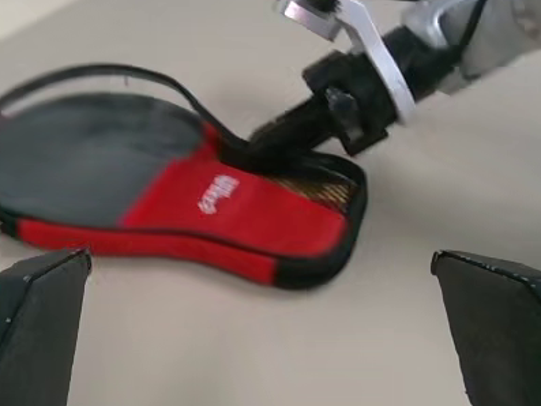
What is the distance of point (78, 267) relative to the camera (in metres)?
0.09

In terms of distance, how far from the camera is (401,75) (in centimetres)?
32.2

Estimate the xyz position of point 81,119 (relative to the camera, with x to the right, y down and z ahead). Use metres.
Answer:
(-0.147, -0.065, 0.405)

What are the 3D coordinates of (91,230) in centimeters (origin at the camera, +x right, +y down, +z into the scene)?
(-10.2, 1.6, 29.6)

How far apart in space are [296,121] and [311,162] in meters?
0.03

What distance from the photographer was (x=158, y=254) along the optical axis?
0.30m

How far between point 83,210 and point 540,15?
0.28m

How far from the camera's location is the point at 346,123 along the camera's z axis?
1.093ft

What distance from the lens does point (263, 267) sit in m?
0.28

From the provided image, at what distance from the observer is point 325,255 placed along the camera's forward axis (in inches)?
11.57

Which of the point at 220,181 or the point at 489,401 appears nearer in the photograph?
the point at 489,401

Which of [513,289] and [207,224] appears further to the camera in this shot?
[207,224]

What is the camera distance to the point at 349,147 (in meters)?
0.34

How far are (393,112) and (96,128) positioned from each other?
21.5 cm

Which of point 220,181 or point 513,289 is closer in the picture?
point 513,289

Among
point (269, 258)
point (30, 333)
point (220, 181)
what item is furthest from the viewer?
point (220, 181)

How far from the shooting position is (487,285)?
0.09m

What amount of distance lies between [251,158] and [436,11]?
0.14 meters

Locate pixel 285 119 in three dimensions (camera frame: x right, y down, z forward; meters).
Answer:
(0.009, -0.055, 0.357)

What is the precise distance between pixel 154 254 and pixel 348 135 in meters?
0.14

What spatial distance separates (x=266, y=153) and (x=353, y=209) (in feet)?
0.24

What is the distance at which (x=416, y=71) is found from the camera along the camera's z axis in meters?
0.33

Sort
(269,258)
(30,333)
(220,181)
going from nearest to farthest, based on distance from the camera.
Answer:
(30,333) → (269,258) → (220,181)
